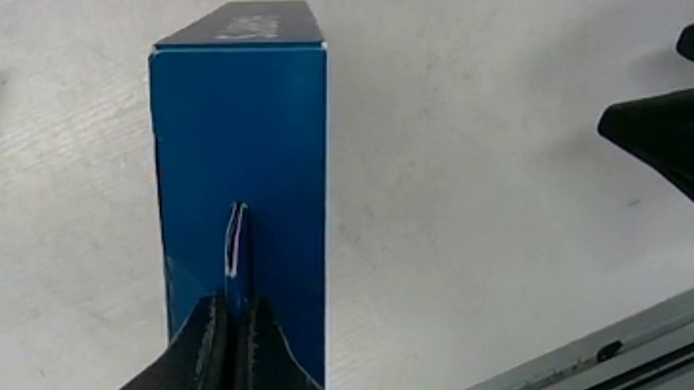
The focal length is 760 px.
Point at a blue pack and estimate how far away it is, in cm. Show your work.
Pixel: (241, 77)
Endpoints: (160, 193), (325, 193)
Span in the image = 325 - 160 = 165 px
True span ≈ 3.5 cm
Distance = focal length · true span / span in the image = 760 · 3.5 / 165 = 16.1 cm
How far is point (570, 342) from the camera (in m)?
0.401
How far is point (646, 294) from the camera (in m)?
0.402
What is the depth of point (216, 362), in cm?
10.6
